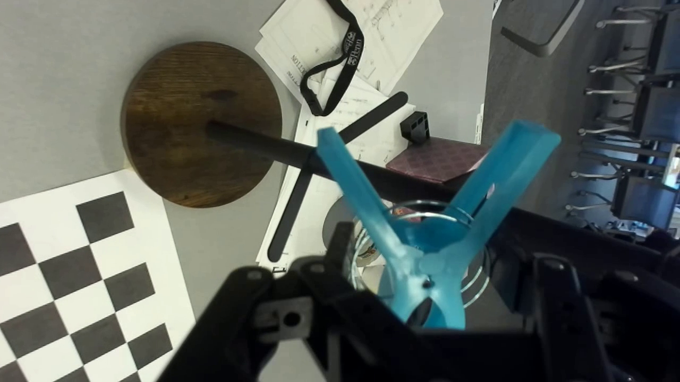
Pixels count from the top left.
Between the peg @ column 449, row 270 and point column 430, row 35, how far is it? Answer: My estimate is 21.8 inches.
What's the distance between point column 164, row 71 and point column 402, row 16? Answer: The distance is about 14.1 inches.
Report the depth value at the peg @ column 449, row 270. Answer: About 5.9 inches from the camera.
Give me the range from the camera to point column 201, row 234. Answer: Looks like 17.1 inches.
